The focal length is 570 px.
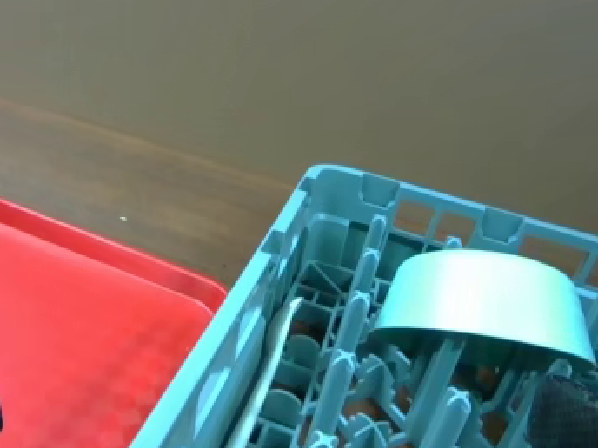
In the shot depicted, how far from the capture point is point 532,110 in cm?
55.6

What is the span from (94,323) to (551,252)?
1.109ft

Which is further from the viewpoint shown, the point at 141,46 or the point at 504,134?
the point at 141,46

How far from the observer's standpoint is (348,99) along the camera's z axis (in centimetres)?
60.0

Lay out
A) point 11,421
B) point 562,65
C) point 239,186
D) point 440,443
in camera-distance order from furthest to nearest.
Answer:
point 239,186 > point 562,65 > point 11,421 > point 440,443

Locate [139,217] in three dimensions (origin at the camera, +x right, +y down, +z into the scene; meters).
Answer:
(-0.150, -0.006, 0.523)

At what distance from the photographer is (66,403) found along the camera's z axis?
0.32 m

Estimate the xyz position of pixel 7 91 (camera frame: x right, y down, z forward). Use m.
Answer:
(-0.388, -0.177, 0.716)

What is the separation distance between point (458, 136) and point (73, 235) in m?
0.38

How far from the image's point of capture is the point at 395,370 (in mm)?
363

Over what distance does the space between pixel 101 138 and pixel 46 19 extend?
0.16 meters

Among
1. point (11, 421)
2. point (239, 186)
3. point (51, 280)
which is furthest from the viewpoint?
point (239, 186)

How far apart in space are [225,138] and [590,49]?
383 mm

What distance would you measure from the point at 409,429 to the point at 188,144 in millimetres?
450

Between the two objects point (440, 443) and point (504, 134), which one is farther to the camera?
point (504, 134)

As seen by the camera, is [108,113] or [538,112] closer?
[538,112]

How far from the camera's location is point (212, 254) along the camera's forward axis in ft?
1.62

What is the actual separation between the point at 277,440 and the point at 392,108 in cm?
38.5

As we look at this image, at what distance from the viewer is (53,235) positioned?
0.45 m

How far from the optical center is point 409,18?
1.808 feet

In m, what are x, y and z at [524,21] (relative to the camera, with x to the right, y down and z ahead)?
(0.208, -0.188, 0.526)

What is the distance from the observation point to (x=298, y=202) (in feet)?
1.21

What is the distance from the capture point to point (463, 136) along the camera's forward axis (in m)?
0.58
